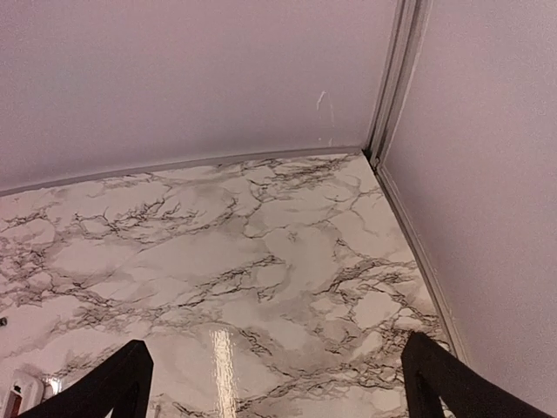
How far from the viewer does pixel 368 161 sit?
20.50 inches

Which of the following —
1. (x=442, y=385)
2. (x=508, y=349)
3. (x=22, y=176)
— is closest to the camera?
(x=442, y=385)

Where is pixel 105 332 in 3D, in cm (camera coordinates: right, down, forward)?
(-18.6, 14.0, 28.1)

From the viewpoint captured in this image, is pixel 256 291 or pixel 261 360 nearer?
pixel 261 360

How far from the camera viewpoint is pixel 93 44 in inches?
12.21

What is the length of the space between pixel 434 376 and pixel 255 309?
0.838 ft

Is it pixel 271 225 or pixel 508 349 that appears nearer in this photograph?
pixel 508 349

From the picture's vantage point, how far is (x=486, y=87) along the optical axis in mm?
250

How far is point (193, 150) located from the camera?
0.47 metres

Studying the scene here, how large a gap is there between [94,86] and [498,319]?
0.59 m

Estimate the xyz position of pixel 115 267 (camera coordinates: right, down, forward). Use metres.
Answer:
(-0.196, 0.076, 0.336)

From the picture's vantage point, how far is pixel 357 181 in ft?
1.45

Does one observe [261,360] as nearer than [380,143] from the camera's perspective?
Yes

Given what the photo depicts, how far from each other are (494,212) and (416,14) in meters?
0.28

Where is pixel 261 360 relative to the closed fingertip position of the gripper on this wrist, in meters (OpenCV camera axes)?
(-0.012, 0.102, 0.179)

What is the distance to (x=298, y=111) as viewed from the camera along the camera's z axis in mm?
448

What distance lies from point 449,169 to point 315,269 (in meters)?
0.22

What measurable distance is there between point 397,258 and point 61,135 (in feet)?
1.75

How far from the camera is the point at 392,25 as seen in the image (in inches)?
13.81

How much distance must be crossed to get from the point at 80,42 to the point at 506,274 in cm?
58.5

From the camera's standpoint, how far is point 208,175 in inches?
17.45

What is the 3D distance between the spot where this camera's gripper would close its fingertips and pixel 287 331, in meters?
0.22

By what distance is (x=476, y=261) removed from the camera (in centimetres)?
29.4

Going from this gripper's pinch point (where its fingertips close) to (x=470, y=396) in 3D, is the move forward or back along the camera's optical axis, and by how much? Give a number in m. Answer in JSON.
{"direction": "back", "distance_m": 0.041}

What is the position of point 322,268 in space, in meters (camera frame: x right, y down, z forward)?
(0.060, 0.072, 0.344)

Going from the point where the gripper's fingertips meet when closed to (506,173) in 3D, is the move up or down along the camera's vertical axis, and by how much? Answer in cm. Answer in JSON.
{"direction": "up", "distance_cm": 8.5}

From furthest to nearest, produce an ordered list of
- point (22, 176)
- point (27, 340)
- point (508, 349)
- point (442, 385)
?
point (22, 176) → point (27, 340) → point (508, 349) → point (442, 385)
